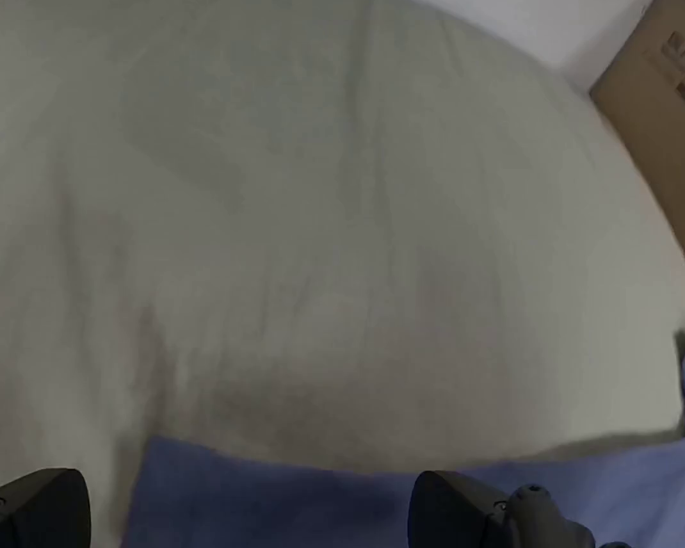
I want to know how far point (x=98, y=319) is from point (x=121, y=287). Give it in millimetres.
16
I want to know how far point (x=137, y=118) is from point (x=436, y=60). Give it in millimetres.
336
I want to know how far point (x=91, y=372) is from point (x=196, y=184). Give it in millimetres.
101
Which is nearer to us in this shot, point (x=436, y=60) or point (x=91, y=372)?
point (x=91, y=372)
what is the distance from camera to point (x=137, y=118) minus the distance to point (x=99, y=504)
Give it in millimetres.
92
What is the distance between the camera and point (x=98, y=319)? Give it in millimetres.
115
How far away from the viewer does point (x=121, y=287) sit? Give it in millimetres.
125
Need depth of point (x=196, y=184) from the camera. Give it in millimetres.
164
